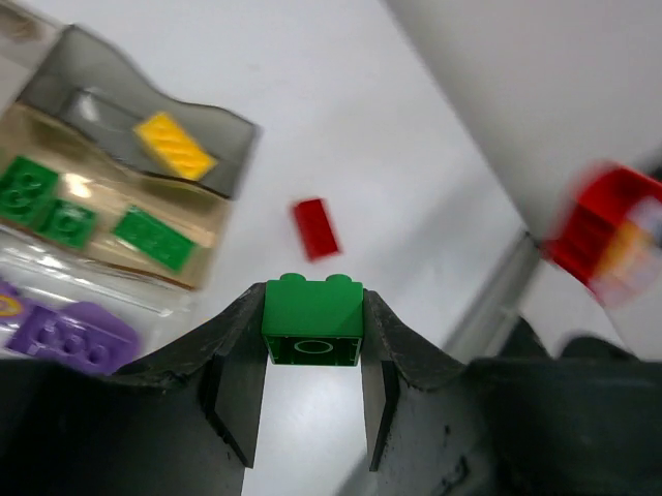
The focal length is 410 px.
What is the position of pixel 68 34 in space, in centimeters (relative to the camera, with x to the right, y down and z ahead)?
(-19.1, -15.8, 29.2)

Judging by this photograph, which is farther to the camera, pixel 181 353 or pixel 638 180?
pixel 638 180

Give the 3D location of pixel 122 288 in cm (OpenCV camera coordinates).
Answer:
(-16.7, 3.0, 32.4)

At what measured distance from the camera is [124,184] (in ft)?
1.118

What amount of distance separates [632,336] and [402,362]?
31.91 inches

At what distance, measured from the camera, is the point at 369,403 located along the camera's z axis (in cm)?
10.3

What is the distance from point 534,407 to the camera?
1.23 inches

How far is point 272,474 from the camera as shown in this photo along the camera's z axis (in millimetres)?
352

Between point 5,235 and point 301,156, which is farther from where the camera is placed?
point 301,156

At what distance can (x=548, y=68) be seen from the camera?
566 mm

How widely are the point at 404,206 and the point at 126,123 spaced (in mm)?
322

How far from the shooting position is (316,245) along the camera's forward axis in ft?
1.335

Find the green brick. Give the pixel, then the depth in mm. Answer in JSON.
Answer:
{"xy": [312, 310], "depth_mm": 129}

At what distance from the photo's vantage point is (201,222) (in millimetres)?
368

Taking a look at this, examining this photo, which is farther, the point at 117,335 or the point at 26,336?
the point at 117,335

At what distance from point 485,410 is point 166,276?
33.8 centimetres

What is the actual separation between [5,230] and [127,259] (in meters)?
0.082

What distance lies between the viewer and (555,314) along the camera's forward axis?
24.50 inches
